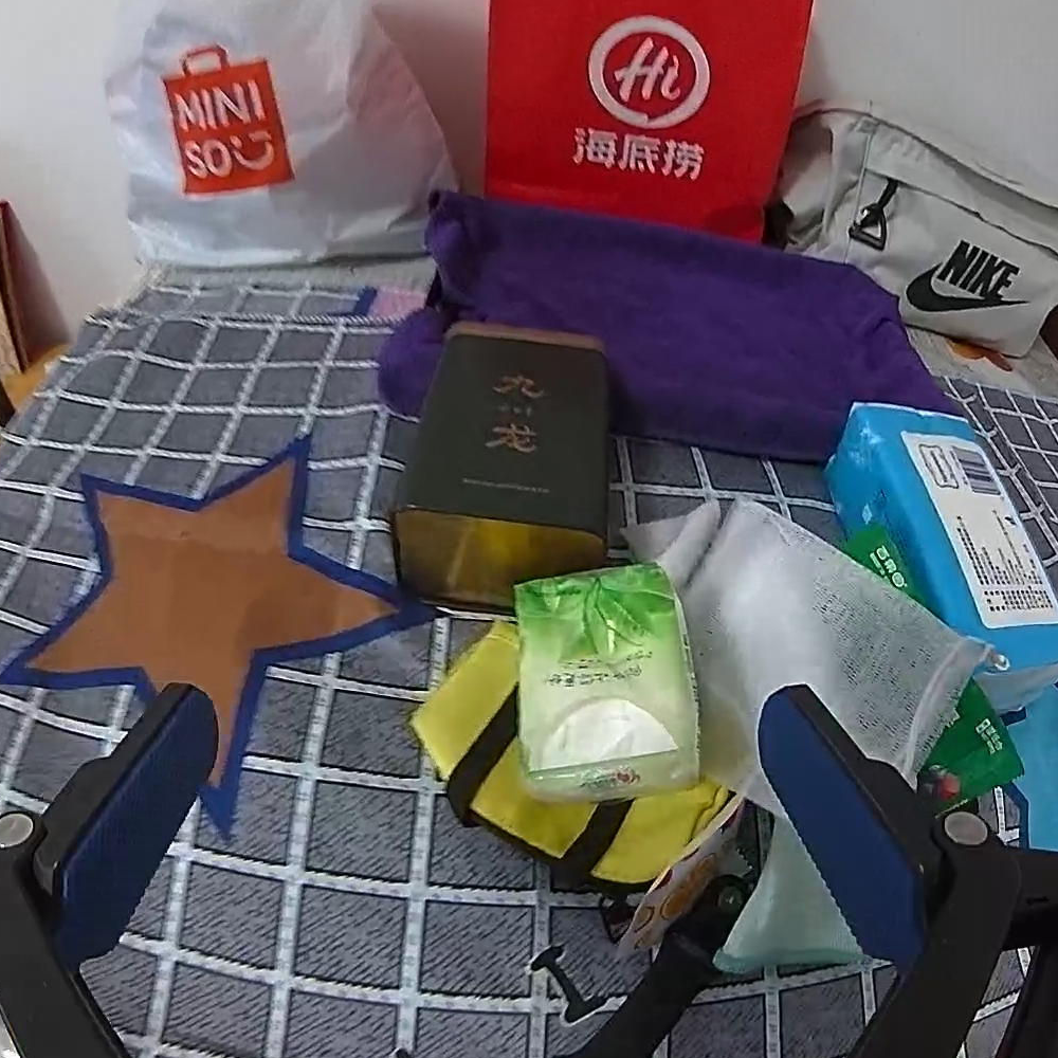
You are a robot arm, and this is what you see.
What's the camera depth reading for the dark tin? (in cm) 24.3 cm
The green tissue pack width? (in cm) 5.6 cm
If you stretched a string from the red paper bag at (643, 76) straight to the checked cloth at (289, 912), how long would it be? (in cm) 50.5 cm
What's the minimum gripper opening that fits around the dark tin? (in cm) 7.7 cm
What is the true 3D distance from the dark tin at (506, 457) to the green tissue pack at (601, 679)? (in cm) 9.0 cm
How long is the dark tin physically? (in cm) 12.8 cm
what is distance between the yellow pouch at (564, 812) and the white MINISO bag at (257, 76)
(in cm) 40.3 cm
